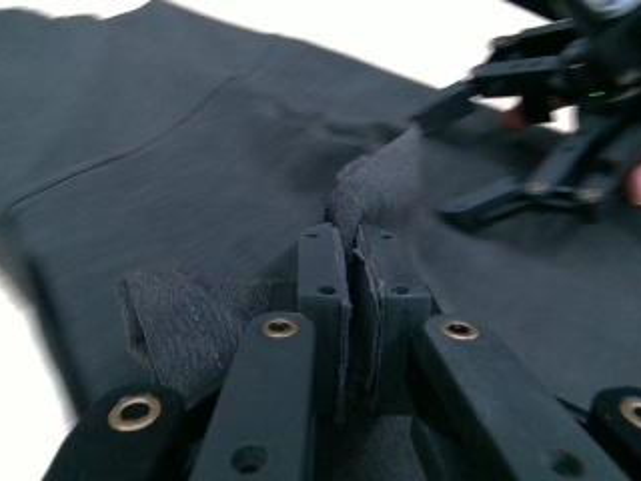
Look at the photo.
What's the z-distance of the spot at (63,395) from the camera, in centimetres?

16.1

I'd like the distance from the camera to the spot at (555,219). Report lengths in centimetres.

24.7

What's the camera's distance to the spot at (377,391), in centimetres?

8.6

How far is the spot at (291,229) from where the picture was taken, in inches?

8.7

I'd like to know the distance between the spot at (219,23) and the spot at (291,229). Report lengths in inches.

8.0

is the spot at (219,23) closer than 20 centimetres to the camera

Nope.

